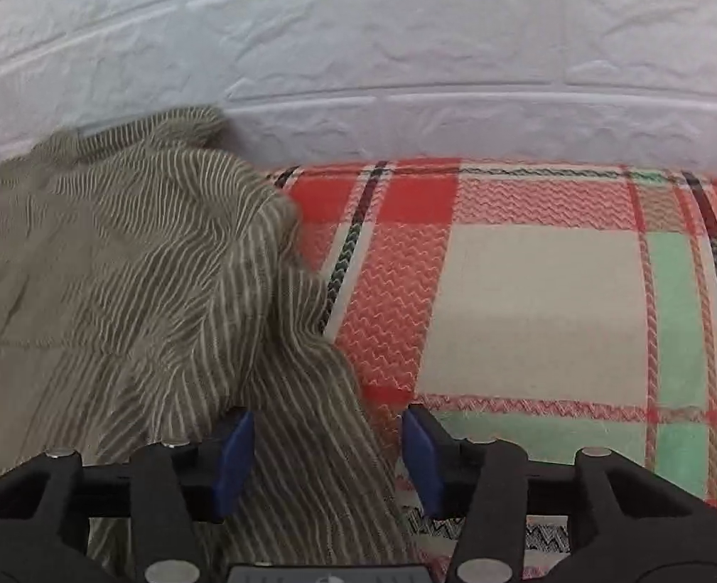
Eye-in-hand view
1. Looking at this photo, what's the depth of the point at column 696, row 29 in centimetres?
Close to 18.8 centimeters.
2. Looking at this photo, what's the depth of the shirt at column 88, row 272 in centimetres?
Close to 21.2 centimeters.
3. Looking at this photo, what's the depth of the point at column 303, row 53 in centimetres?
Close to 26.4 centimeters.
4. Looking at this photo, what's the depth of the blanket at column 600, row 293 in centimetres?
Close to 17.6 centimeters.
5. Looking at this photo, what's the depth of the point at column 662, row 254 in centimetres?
Close to 17.9 centimeters.
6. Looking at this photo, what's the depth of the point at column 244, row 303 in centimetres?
Close to 15.5 centimeters.
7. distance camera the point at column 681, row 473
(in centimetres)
It's about 13.0 centimeters away.
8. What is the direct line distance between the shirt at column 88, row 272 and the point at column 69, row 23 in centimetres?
approx 18.7 centimeters
